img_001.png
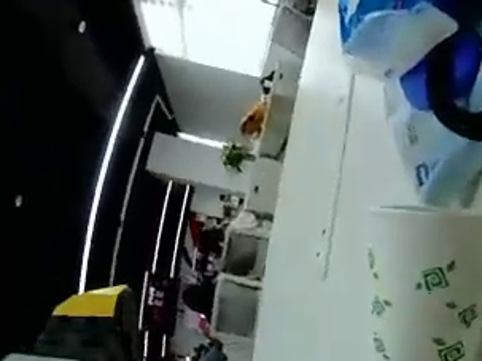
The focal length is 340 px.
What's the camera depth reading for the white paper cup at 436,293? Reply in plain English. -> The camera is 11.2 centimeters from the white paper cup at 436,293.
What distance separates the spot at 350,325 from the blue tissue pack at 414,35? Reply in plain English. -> Estimated: 27.0 centimeters.
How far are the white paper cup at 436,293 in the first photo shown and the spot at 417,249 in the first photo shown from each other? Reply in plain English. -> About 2.1 centimeters apart.
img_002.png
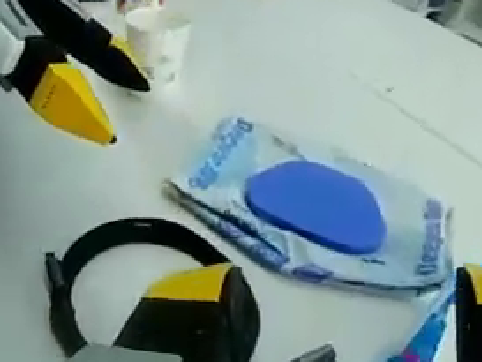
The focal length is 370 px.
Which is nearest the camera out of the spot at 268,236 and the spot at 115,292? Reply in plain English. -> The spot at 115,292 is in front.
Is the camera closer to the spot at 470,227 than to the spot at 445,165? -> yes
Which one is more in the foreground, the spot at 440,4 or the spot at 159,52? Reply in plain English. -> The spot at 159,52 is closer to the camera.
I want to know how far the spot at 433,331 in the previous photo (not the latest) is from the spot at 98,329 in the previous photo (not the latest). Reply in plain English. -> I get 12.2 centimeters.
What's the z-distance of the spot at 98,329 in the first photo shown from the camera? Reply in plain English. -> 8.5 centimeters.
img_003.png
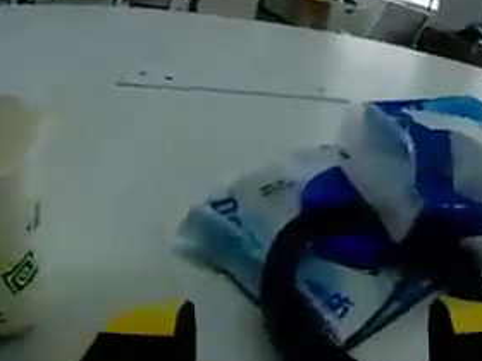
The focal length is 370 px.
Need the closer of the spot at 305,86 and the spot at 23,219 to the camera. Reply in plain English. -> That's the spot at 23,219.
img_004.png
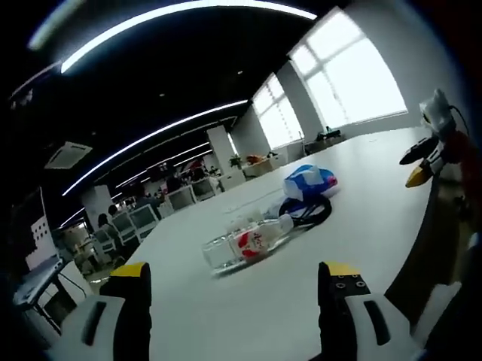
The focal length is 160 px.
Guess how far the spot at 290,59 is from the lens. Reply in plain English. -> 255.2 centimeters, roughly.
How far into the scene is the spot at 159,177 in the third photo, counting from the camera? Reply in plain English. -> The spot at 159,177 in the third photo sits about 25.5 centimeters away.
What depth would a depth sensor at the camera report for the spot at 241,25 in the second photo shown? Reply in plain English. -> The depth is 59.5 centimeters.
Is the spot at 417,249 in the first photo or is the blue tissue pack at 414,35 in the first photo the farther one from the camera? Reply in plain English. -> The blue tissue pack at 414,35 in the first photo is more distant.
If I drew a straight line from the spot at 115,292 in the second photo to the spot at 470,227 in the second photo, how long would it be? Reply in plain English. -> About 30.1 centimeters.
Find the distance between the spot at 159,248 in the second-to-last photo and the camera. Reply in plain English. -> I'd say 19.9 centimeters.
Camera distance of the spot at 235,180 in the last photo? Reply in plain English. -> Depth: 361.4 centimeters.
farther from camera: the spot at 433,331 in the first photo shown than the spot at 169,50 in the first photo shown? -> no
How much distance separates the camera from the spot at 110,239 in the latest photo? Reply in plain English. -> Depth: 239.3 centimeters.
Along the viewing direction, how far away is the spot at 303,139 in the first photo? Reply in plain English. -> It's about 81.6 centimeters away.
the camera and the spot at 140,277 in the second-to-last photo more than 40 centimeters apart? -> no
